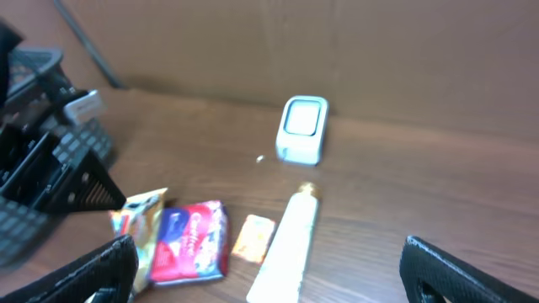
After mirroring the image left-to-right, would the snack packet seen at (191, 249) sit to the right or left of the gold cap seen at (307, 188)?
Answer:
Right
If a robot misplaced the snack packet seen at (191, 249) onto the gold cap seen at (307, 188)'s location, which direction in the image fixes it, right or left?
Answer:
Left
